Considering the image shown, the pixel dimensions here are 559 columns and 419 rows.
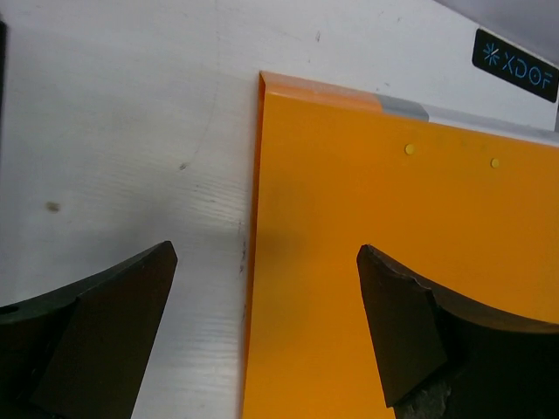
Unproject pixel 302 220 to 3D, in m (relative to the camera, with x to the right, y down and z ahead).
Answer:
(0.015, 0.004, 0.228)

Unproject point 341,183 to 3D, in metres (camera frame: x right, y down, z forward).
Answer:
(0.043, -0.021, 0.238)

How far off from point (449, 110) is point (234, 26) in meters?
0.183

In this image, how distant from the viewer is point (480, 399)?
64mm

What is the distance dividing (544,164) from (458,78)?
0.117 m

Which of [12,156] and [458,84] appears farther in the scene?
[458,84]

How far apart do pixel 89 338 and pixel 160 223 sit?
0.124 m

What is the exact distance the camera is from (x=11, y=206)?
17.8cm

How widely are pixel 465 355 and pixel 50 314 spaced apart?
0.085 meters

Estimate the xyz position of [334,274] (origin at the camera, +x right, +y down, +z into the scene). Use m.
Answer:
(0.038, 0.042, 0.238)

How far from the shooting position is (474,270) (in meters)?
0.284

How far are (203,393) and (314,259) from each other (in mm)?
110

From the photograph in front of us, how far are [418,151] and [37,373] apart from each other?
258 millimetres

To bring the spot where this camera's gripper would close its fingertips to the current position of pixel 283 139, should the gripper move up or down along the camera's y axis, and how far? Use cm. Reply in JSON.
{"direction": "up", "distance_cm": 6.5}

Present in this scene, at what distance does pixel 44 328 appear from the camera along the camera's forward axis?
0.222 feet

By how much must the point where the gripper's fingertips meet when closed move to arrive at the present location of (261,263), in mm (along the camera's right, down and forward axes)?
(-5, 14, 69)

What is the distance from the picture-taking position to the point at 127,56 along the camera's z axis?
196 mm

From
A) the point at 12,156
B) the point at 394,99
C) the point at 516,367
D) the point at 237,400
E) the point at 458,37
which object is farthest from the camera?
the point at 458,37

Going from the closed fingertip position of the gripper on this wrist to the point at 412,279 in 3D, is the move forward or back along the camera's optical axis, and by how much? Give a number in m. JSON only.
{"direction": "back", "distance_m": 0.047}

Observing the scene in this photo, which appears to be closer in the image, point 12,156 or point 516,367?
point 516,367

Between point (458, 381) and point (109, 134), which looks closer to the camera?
point (458, 381)

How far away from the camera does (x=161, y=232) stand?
20.4cm

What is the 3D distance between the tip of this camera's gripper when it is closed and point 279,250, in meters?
0.074

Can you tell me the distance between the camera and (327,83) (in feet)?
0.787

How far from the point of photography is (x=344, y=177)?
9.41 inches

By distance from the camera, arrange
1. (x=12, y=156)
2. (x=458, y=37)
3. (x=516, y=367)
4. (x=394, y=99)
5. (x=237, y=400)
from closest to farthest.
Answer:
(x=516, y=367) < (x=12, y=156) < (x=237, y=400) < (x=394, y=99) < (x=458, y=37)

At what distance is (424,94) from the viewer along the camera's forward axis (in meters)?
0.271
